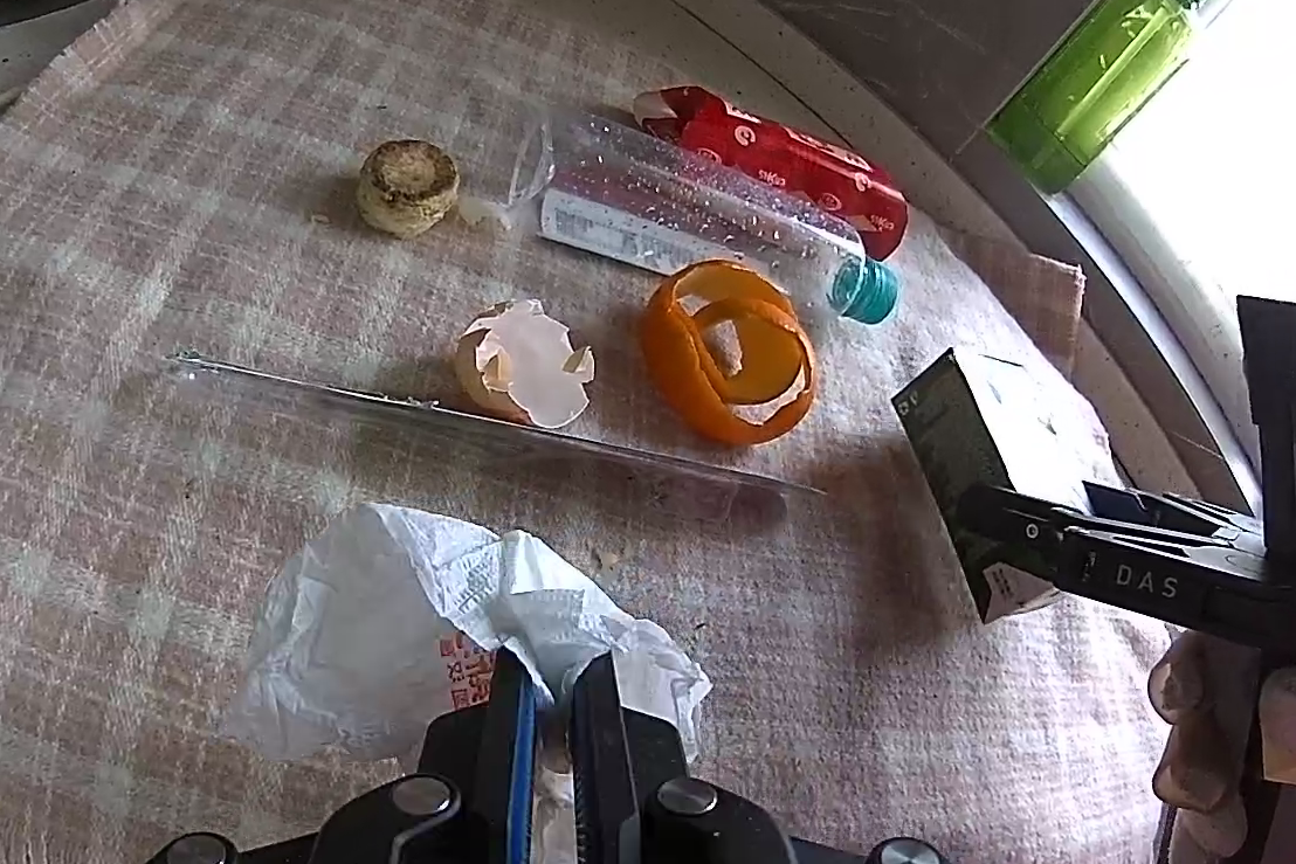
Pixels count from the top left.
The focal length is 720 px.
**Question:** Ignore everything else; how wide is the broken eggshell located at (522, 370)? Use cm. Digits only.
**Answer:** 4.4

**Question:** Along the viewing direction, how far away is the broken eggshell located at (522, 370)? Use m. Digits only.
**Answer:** 0.222

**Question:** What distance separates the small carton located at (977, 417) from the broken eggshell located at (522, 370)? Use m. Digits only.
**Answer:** 0.177

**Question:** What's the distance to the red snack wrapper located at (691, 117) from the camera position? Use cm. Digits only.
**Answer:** 29.5

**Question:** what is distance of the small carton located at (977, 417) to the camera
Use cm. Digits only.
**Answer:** 24.5

